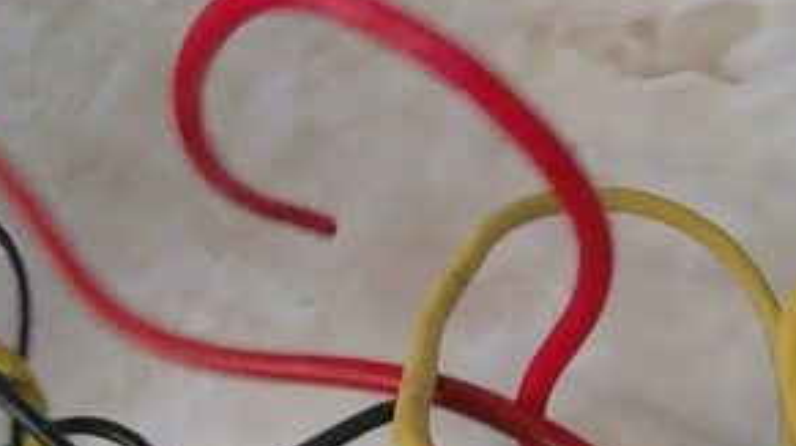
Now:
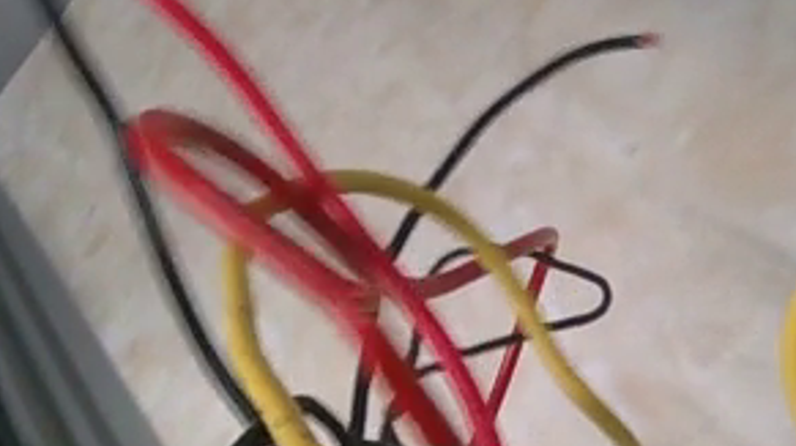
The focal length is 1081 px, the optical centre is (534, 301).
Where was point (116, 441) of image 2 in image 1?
out of view
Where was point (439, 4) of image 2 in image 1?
[125, 189]
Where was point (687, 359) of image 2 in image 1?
out of view
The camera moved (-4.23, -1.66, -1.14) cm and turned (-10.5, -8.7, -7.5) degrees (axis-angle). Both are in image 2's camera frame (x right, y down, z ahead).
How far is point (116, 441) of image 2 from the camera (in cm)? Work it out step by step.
In image 1: out of view, so can't triangulate
Depth ≈ 43.4 cm
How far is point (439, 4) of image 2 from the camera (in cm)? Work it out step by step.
In image 1: (125, 189)
Lens distortion: small
Without the rotation = (125, 189) rotated by (10.5, 8.7, 7.5) degrees = (322, -50)
Parallax in x = 322 - 439 = -117 px
Pixels from centre = 322 - 534 = -212 px
Depth = (focal length · move right - pixels from centre · move ahead) / parallax = (1081 · (-4.23) - (-212) · (-1.14)) / (-117) = (-4572.63 - 241.68) / (-117) = -4814.31 / (-117) = 41.1 cm
